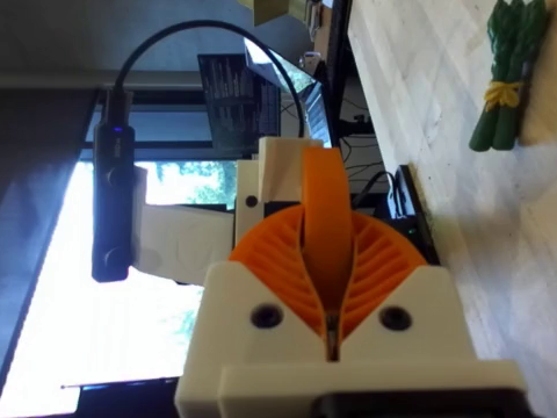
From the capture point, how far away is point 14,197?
11.499 feet

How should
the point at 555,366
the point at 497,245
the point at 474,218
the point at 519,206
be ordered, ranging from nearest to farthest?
the point at 555,366 → the point at 519,206 → the point at 497,245 → the point at 474,218

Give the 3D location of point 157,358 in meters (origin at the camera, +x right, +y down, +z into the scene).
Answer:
(-0.774, 0.962, 2.838)

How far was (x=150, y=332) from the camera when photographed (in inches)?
115.45

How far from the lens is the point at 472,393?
8.0cm

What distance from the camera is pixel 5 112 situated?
403.9 cm

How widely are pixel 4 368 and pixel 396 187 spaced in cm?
298.1

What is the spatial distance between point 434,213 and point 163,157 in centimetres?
394.2

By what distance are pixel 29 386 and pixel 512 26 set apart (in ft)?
10.245

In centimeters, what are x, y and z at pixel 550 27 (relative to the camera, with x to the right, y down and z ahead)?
(17.0, -11.4, 24.9)

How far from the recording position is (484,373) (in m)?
0.082

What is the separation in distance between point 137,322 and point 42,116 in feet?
7.505

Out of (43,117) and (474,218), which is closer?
(474,218)

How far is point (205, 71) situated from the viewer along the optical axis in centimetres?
226.4

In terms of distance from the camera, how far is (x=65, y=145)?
3907 millimetres

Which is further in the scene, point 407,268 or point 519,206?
point 519,206

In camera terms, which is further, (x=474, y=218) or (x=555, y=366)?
(x=474, y=218)

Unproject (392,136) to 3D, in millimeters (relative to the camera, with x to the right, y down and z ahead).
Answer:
(161, -102, 583)

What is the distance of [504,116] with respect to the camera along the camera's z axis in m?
0.278

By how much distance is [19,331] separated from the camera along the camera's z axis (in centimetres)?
285.3

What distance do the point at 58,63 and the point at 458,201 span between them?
4.537 metres

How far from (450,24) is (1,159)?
412.8cm

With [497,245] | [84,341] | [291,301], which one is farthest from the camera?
[84,341]
